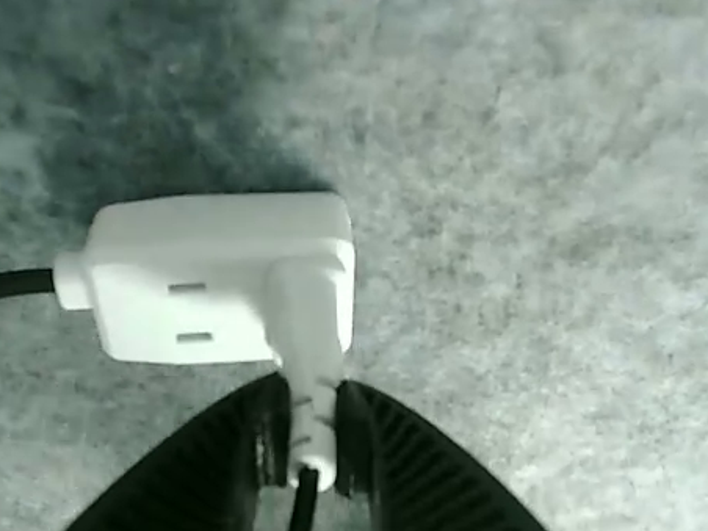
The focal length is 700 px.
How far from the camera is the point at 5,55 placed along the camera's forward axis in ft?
0.34

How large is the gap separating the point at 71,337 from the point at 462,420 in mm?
87

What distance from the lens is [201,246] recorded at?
12.4 cm

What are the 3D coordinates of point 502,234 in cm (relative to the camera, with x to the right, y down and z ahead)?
(2.7, -0.6, 12.9)

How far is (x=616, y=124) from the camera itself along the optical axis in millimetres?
114

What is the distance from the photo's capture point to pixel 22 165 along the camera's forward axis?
0.376 ft

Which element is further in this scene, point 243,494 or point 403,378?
point 403,378

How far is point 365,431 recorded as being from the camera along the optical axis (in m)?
0.11

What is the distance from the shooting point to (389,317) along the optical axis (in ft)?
0.46

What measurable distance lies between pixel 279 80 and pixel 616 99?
0.173ft

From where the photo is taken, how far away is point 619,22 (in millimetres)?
101

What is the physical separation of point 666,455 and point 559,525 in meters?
0.04

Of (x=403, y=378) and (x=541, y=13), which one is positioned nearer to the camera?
(x=541, y=13)

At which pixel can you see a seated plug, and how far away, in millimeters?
(310, 299), 127 millimeters

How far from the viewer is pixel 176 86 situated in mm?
107

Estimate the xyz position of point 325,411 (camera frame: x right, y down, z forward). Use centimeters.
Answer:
(-0.5, 2.4, 11.6)

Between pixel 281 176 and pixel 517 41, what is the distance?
0.04 metres
